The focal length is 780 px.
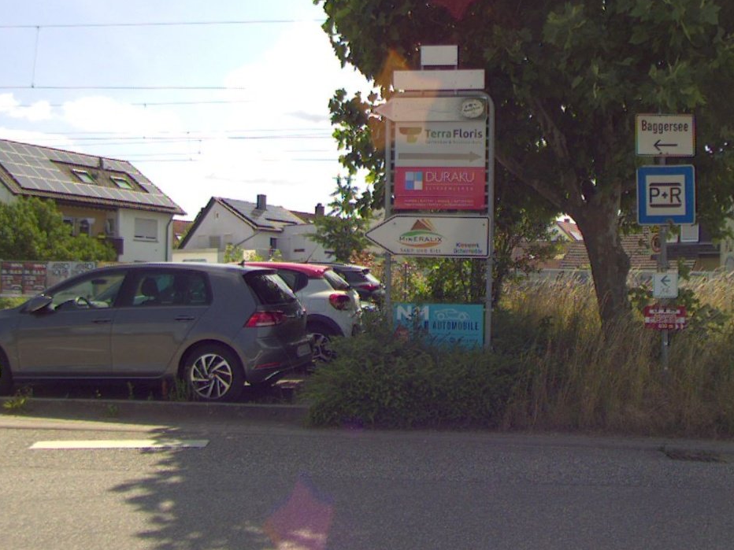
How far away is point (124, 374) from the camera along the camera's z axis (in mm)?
8096

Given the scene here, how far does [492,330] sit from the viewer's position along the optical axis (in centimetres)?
950

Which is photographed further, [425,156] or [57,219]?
[57,219]

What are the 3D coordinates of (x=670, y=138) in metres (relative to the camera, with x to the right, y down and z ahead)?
(3.20, -1.37, 8.16)

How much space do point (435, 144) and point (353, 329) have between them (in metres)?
2.71

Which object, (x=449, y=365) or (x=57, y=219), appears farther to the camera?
(x=57, y=219)

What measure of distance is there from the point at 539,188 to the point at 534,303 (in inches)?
134

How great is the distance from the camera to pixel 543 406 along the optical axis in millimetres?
7498

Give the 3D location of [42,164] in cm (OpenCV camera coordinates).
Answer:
(-2050, -669, 4959)

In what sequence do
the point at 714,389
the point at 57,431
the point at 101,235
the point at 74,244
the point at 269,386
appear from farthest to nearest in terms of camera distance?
the point at 101,235, the point at 74,244, the point at 269,386, the point at 714,389, the point at 57,431

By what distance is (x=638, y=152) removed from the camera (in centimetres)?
811

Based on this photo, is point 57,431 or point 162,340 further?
point 162,340

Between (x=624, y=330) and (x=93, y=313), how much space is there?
20.5ft

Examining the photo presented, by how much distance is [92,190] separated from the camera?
49.5 m

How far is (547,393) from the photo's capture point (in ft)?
25.8

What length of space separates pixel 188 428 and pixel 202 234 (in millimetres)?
62349

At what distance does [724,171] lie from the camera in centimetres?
975

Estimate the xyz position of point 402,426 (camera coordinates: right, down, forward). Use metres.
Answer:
(0.37, 1.53, 8.13)

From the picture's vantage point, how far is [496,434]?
25.2 ft

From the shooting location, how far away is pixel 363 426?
7892 millimetres

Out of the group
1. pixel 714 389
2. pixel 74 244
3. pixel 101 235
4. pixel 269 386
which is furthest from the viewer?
pixel 101 235

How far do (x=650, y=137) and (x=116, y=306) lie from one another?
230 inches

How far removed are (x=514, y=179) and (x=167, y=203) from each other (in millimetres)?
45295
